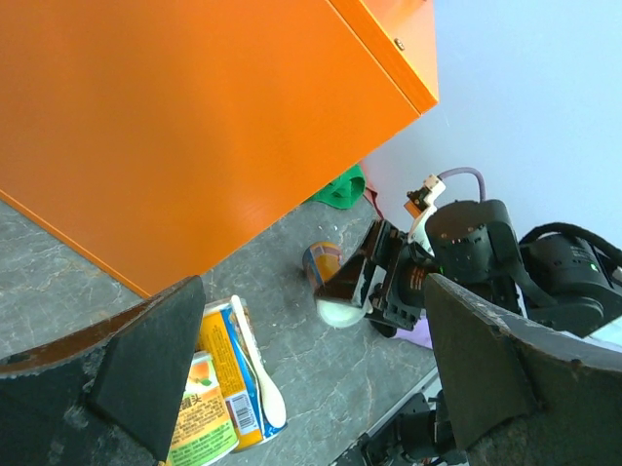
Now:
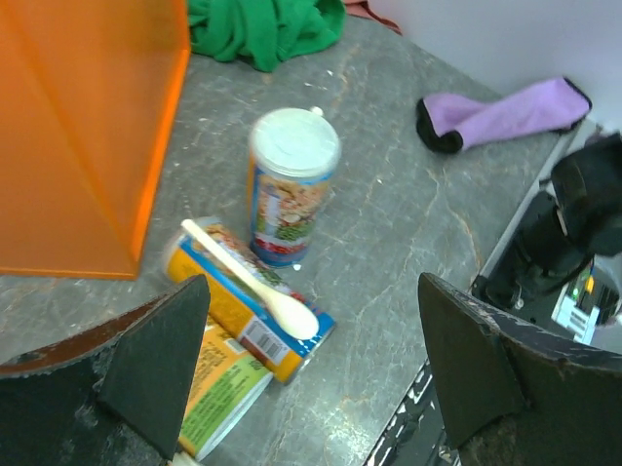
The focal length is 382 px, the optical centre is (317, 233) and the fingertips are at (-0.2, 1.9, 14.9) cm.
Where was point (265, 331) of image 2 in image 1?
[247, 406]
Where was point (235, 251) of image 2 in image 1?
[253, 335]
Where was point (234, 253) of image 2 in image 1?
[253, 337]
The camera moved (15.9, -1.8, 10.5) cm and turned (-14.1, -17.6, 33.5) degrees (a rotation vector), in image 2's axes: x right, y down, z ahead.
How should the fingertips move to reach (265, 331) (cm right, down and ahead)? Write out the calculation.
Same point in image 1: (247, 406)
Lens distortion: small
Corrected for the turn = (247, 406) rotated by (14.1, 17.6, -33.5) degrees = (436, 286)
Disparity in x = 436 - 265 = 171 px
Pixels from centre = 436 - 317 = 119 px
Depth = (focal length * move right - pixels from centre * move ahead) / disparity = (382 * 15.9 - 119 * 10.5) / 171 = (6073.8 - 1249.5) / 171 = 4824.3 / 171 = 28.2 cm
Right of the camera = (x - centre x) * depth / focal length = (265 - 317) * 28.2 / 382 = -3.8 cm
Down from the camera = (y - centre y) * depth / focal length = (331 - 233) * 28.2 / 382 = 7.2 cm
Offset = (right, down, depth) - fingertips = (-3.8, 7.2, 28.2) - (-0.2, 1.9, 14.9) = (-3.6, 5.3, 13.3) cm
Between the fingers? no
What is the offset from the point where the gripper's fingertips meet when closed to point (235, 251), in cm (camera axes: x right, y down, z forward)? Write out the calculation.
Same point in image 1: (253, 335)
Lens distortion: small
Corrected for the turn = (253, 335) rotated by (14.1, 17.6, -33.5) degrees = (404, 228)
Disparity in x = 404 - 235 = 169 px
Pixels from centre = 404 - 317 = 87 px
Depth = (focal length * move right - pixels from centre * move ahead) / disparity = (382 * 15.9 - 87 * 10.5) / 169 = (6073.8 - 913.5) / 169 = 5160.3 / 169 = 30.5 cm
Right of the camera = (x - centre x) * depth / focal length = (235 - 317) * 30.5 / 382 = -6.5 cm
Down from the camera = (y - centre y) * depth / focal length = (251 - 233) * 30.5 / 382 = 1.4 cm
Offset = (right, down, depth) - fingertips = (-6.5, 1.4, 30.5) - (-0.2, 1.9, 14.9) = (-6.3, -0.5, 15.6) cm
Between the fingers? no
